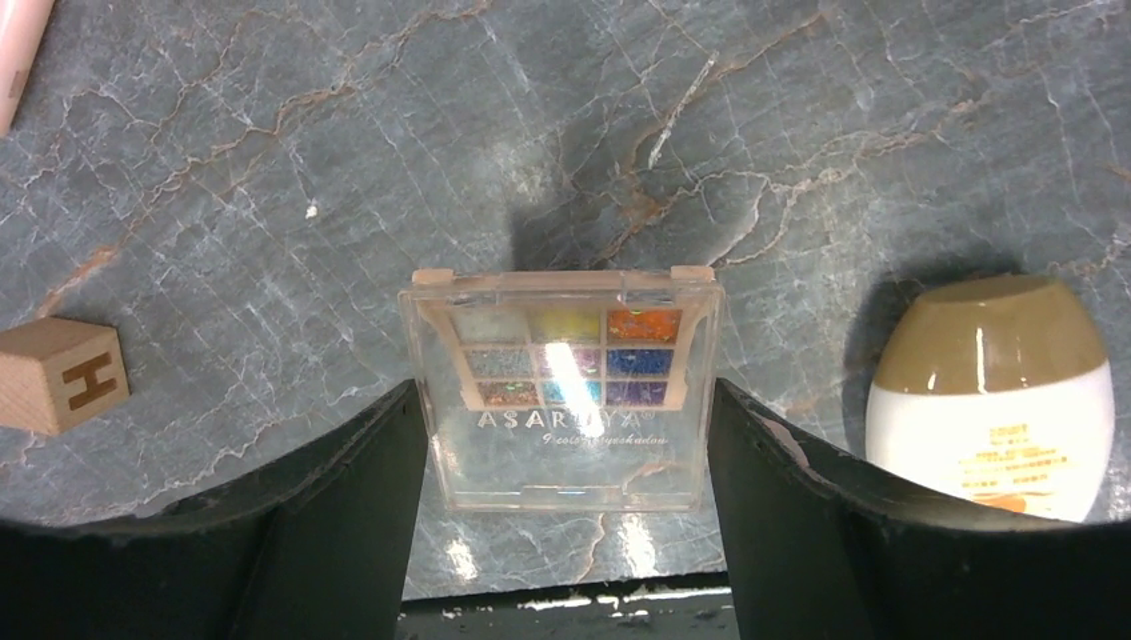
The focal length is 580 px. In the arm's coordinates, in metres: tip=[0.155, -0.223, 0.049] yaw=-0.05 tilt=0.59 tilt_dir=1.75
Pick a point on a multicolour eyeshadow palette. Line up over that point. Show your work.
Multicolour eyeshadow palette: pixel (563, 356)
Where the gripper would land: (566, 393)
Gap right in the image ≈ 0.001 m
Gap up in the image ≈ 0.015 m
Image right, in the arm's axes = (cos(yaw), sin(yaw)) = (cos(-0.05), sin(-0.05)) = (0.999, -0.050)
Image up, in the arm's axes = (-sin(yaw), cos(yaw)) = (0.050, 0.999)
Move = gap right × image right + gap up × image up = 0.001 × (0.999, -0.050) + 0.015 × (0.050, 0.999) = (0.002, 0.015) m
Goal = tip + move = (0.155, -0.223) + (0.002, 0.015) = (0.157, -0.208) m
Distance to move = √(0.002² + 0.015²) = 0.015 m
Lined up before moving (within 0.02 m)? 0.015 < 0.02, so yes
